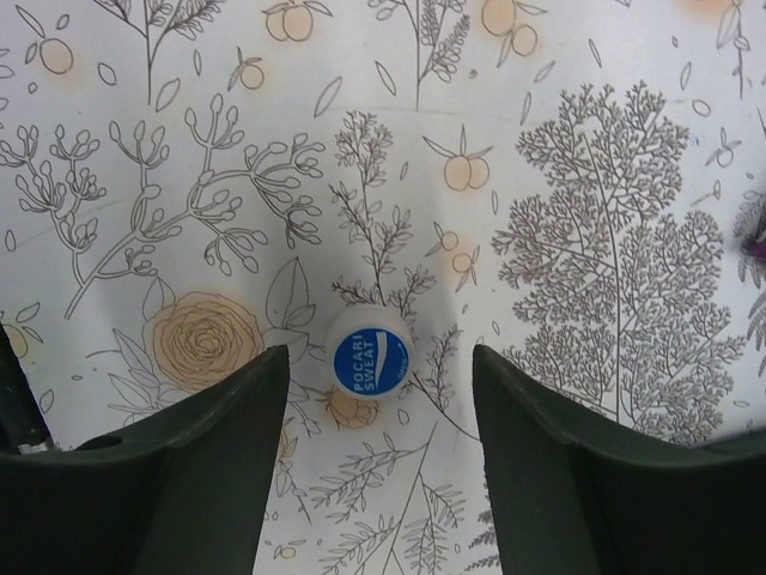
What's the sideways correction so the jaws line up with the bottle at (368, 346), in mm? 4 to the left
